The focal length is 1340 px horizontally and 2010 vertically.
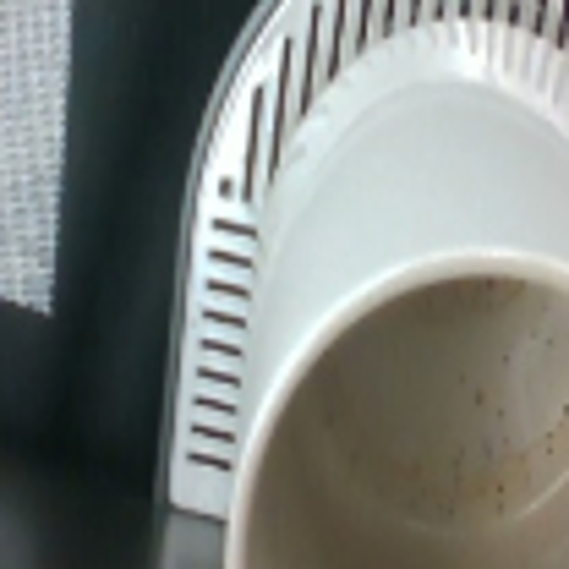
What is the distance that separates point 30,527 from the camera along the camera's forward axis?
1.125 feet

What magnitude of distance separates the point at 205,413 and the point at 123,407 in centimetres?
3.0

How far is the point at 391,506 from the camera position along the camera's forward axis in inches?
13.17

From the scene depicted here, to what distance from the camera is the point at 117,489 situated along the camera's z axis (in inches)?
14.24

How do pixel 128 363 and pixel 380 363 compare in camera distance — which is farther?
pixel 128 363

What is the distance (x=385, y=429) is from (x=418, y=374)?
0.041 feet

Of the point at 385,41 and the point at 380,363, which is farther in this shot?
the point at 380,363

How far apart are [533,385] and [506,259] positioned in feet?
0.321

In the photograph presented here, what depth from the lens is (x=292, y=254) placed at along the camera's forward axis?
0.919 ft

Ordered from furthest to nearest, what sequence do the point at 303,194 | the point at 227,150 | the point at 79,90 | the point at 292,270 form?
the point at 79,90 > the point at 227,150 > the point at 303,194 > the point at 292,270

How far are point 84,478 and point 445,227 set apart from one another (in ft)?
0.493

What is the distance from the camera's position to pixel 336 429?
1.088 feet

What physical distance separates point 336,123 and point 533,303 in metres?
0.060

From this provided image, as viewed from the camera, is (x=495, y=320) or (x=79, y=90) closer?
(x=495, y=320)

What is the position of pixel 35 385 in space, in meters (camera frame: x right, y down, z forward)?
(-0.068, 0.019, 0.370)

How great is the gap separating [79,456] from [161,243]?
0.047m

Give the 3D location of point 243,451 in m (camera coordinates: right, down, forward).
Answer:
(-0.008, 0.021, 0.250)

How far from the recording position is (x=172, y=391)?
35.1 centimetres

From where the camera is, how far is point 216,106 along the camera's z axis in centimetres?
32.5

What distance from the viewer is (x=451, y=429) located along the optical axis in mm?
333

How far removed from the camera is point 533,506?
332mm

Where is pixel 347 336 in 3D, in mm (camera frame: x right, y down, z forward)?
(15, 9, 329)

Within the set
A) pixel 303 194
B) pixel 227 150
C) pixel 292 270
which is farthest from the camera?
pixel 227 150
